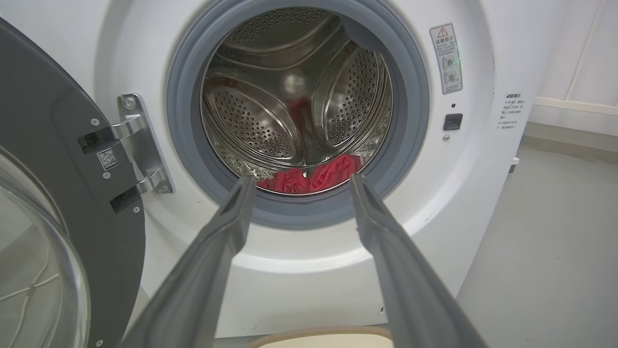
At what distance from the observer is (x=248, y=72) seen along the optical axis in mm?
636

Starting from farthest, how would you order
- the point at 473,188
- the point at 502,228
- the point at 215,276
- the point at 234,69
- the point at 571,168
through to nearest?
the point at 571,168 > the point at 502,228 > the point at 234,69 > the point at 473,188 > the point at 215,276

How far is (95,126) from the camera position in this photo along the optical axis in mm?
243

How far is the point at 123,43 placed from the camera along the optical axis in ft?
0.855

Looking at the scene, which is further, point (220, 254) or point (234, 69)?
point (234, 69)

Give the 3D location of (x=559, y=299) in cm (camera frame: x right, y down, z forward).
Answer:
(63.1, 32.9, 55.5)

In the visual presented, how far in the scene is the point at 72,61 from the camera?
250 millimetres

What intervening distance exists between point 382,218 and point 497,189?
39.5 cm

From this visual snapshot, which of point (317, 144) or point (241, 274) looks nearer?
point (241, 274)

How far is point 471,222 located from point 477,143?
5.77 inches

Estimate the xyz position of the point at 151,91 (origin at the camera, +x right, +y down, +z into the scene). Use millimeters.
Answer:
(-190, -94, 289)

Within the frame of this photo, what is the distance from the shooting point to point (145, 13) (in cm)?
24.9

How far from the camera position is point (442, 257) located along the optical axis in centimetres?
43.3

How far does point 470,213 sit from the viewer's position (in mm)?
383

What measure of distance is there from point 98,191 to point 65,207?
0.107ft

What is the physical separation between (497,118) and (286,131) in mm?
531

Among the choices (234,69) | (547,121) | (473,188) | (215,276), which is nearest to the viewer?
(215,276)

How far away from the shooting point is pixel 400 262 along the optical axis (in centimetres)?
6.2

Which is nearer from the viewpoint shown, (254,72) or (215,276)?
(215,276)

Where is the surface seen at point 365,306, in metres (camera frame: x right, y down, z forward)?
(0.121, 0.287, 0.493)

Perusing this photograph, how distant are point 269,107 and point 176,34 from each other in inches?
16.98

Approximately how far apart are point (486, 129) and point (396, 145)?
4.61 inches

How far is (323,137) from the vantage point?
750 millimetres
